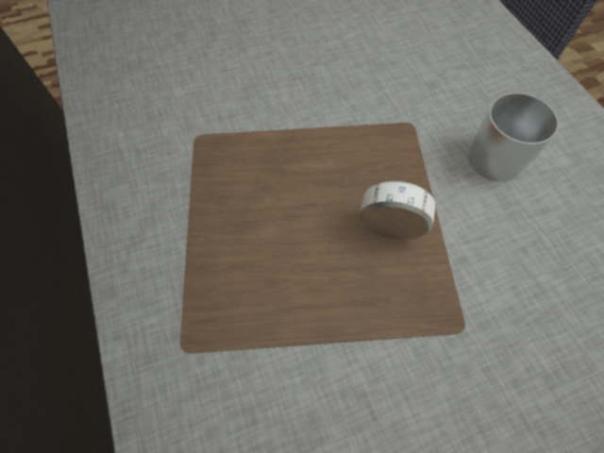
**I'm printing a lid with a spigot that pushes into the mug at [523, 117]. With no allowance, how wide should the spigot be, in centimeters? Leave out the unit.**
7.8

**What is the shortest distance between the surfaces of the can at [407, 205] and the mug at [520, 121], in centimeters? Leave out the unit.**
11.4

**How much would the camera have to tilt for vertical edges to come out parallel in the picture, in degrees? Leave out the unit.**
63

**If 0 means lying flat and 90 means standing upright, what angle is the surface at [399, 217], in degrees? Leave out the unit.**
90

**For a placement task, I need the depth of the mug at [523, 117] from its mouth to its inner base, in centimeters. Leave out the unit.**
7.9

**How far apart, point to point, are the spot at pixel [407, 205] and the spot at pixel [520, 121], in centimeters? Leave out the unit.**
24.0

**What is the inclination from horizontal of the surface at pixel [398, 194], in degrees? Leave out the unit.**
8

